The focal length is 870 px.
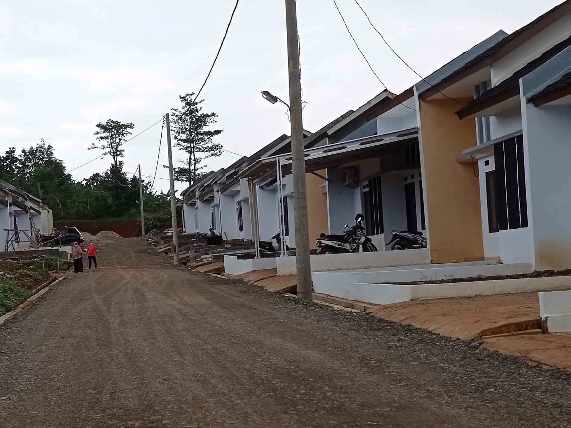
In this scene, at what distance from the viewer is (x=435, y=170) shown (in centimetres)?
2250

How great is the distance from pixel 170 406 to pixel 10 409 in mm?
1478

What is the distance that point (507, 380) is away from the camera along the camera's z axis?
8.01 meters

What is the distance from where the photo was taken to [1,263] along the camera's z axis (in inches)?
1393

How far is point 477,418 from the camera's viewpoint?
256 inches

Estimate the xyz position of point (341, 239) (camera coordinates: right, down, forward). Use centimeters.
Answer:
(174, 81, 2728)

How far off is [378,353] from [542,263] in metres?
8.43

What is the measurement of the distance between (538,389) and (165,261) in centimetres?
3813

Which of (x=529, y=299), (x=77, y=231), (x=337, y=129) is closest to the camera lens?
(x=529, y=299)

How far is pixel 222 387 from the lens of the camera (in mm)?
8150

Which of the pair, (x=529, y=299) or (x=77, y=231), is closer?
(x=529, y=299)

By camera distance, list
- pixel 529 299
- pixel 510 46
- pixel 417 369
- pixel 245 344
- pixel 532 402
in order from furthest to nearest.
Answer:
pixel 510 46, pixel 529 299, pixel 245 344, pixel 417 369, pixel 532 402

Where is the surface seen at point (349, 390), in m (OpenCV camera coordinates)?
(0.57, 1.59, 7.76)

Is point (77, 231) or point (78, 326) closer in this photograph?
point (78, 326)

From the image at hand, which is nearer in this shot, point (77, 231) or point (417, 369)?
point (417, 369)

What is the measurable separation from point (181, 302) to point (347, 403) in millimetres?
11674

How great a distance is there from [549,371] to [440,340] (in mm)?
2656

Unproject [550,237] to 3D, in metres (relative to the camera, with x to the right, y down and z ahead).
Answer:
(5.10, 0.46, 17.26)

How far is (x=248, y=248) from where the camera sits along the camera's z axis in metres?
41.7

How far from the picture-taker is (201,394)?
7795 millimetres

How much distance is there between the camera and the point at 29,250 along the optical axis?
42.3 m

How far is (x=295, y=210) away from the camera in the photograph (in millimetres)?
18556

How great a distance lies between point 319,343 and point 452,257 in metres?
12.2
